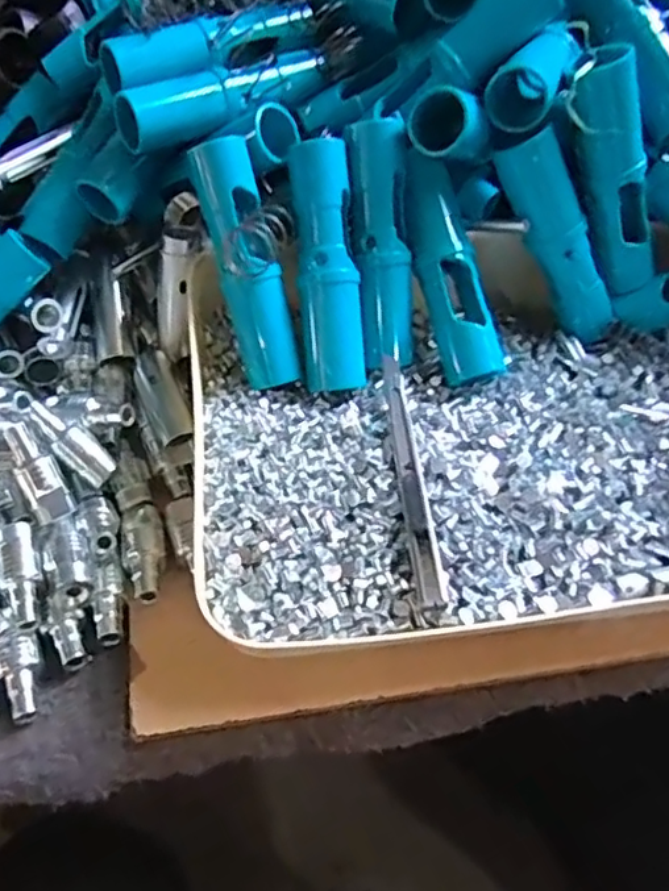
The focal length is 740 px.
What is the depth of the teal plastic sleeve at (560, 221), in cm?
38.5
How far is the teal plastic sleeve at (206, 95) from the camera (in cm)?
38.9
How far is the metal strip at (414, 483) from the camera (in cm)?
33.3
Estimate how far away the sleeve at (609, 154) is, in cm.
36.5
